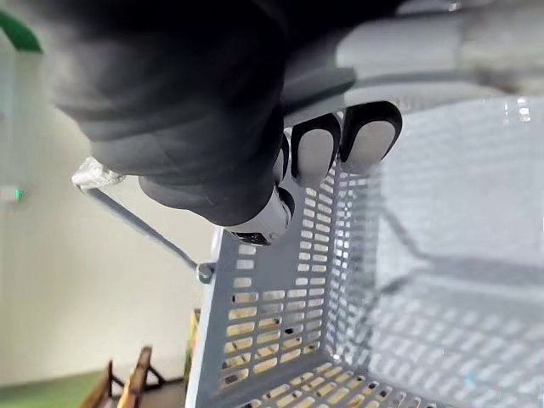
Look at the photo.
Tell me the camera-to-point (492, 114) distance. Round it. 24 cm.
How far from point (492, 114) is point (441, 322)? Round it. 20 cm.
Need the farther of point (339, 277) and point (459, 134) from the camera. Point (339, 277).
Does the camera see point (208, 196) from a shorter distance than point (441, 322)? Yes.
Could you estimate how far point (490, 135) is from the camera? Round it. 24 cm.
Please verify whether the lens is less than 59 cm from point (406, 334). Yes.
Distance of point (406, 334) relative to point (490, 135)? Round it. 21 cm.
